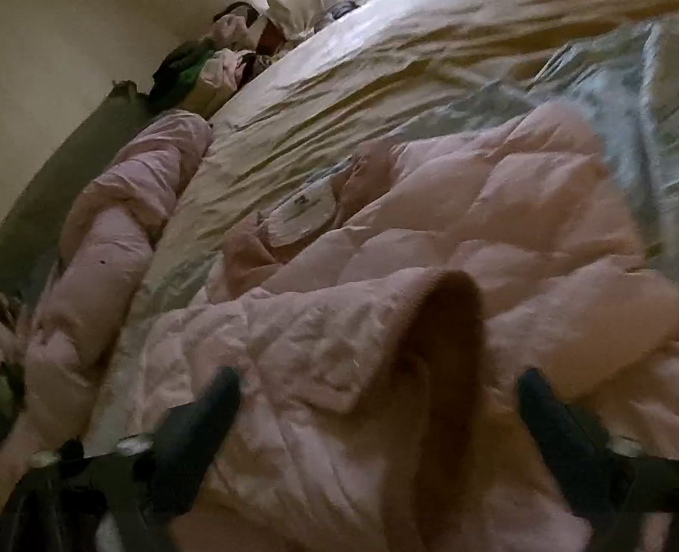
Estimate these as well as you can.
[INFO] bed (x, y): (x=441, y=33)
